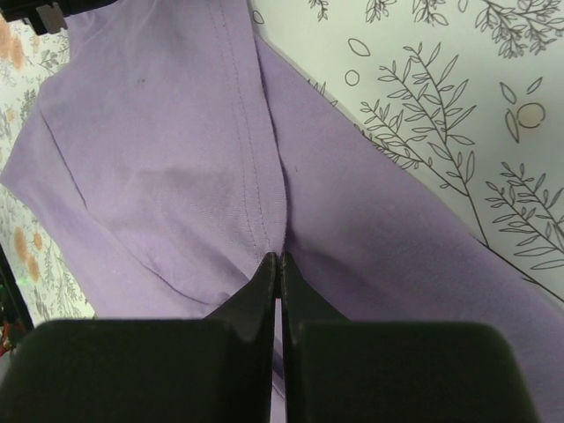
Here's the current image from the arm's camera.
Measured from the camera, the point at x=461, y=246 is 11.6 cm away.
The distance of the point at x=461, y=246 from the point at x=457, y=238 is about 0.3 cm.
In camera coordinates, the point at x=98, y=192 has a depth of 23.8 cm.
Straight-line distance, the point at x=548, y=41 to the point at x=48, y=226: 34.5 cm.
